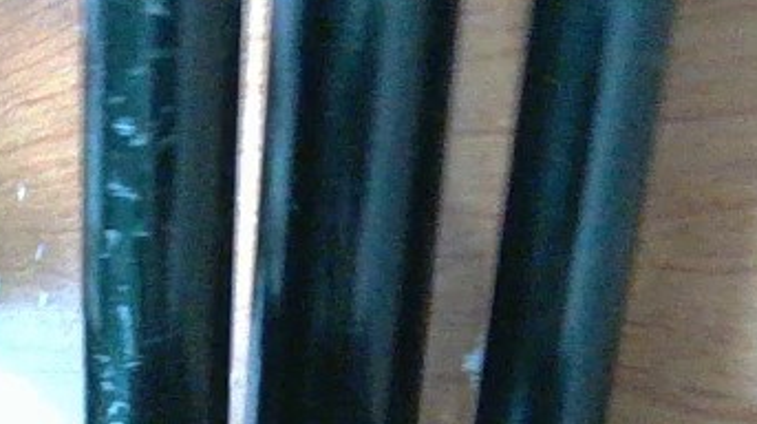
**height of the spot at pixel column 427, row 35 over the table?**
Roughly 0.032 m

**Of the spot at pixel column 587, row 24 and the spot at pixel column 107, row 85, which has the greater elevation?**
The spot at pixel column 107, row 85

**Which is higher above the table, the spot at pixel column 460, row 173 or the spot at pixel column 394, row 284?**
The spot at pixel column 394, row 284

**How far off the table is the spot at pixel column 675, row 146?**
Roughly 0.000 m

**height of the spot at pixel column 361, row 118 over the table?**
Roughly 0.037 m

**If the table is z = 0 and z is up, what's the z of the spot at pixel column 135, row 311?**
Roughly 0.055 m

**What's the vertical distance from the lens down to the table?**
Roughly 0.091 m

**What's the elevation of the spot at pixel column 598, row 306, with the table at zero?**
Roughly 0.018 m

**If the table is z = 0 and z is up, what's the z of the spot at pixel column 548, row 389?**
Roughly 0.021 m

